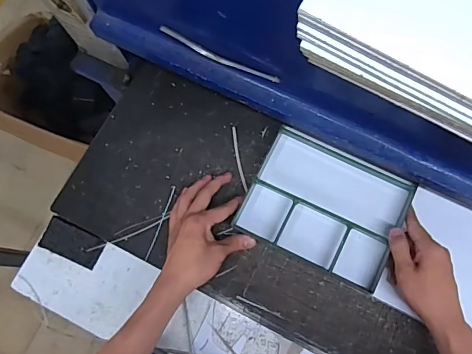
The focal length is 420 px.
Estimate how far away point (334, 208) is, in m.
0.570
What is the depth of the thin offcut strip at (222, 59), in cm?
47.9
